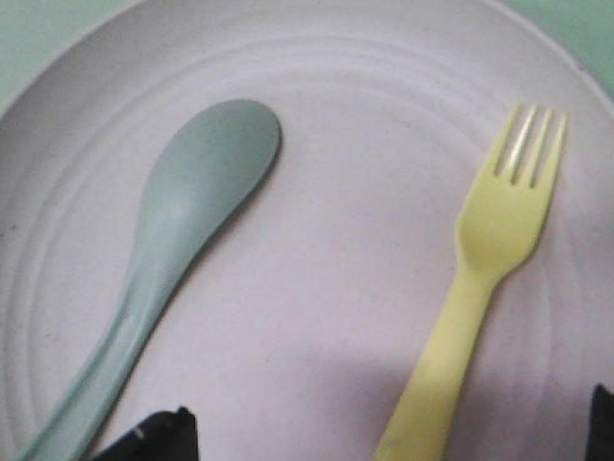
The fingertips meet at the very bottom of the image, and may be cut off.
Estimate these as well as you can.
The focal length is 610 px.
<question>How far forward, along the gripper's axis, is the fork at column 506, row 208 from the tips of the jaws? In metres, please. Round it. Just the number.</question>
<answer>0.09</answer>
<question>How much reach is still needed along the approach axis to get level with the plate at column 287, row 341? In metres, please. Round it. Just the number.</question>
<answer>0.08</answer>
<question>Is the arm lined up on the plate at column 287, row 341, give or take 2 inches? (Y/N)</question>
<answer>Y.</answer>
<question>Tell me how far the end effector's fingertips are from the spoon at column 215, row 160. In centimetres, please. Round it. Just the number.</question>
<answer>12</answer>
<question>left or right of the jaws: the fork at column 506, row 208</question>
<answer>right</answer>
